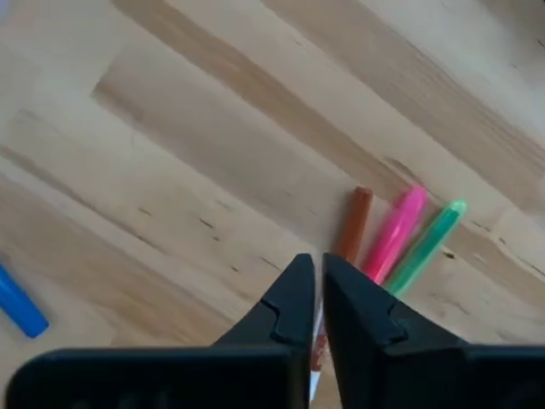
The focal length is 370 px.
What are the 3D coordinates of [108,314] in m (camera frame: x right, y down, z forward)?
(-0.087, 0.058, 0.197)

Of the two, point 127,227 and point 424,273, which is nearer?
point 127,227

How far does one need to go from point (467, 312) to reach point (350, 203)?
105 mm

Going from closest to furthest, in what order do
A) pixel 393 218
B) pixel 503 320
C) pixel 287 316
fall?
pixel 287 316 → pixel 393 218 → pixel 503 320

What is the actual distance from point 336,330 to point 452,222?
15.7 cm

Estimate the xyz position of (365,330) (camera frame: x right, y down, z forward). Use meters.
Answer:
(0.016, 0.022, 0.063)

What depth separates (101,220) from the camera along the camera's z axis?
0.619ft

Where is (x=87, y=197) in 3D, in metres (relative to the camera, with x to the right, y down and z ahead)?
(-0.092, -0.004, 0.186)

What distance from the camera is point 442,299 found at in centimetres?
21.8

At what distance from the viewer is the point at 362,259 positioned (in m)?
0.21

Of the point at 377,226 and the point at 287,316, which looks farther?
the point at 377,226

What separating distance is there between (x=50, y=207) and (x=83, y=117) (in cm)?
4.8

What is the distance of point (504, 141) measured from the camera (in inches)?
8.13

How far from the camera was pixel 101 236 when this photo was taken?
0.19 metres

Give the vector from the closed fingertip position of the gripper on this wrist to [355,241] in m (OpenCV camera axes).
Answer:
(0.032, 0.002, 0.094)

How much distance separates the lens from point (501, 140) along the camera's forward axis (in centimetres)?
20.6

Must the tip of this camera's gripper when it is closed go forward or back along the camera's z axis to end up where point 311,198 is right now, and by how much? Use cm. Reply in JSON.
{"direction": "forward", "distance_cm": 9.1}

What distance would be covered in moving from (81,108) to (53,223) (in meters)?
0.06

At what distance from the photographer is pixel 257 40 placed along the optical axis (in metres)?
0.18

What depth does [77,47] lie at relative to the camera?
17.5 centimetres

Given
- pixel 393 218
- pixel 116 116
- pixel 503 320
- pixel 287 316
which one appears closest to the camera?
pixel 287 316

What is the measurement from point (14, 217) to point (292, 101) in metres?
0.15

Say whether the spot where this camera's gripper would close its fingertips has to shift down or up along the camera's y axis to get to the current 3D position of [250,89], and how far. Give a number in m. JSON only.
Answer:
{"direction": "up", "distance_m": 0.077}

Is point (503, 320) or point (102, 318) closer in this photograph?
point (102, 318)

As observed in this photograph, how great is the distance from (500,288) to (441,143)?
10.0 cm

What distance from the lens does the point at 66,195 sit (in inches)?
7.28

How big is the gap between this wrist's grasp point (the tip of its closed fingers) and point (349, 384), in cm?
3.9
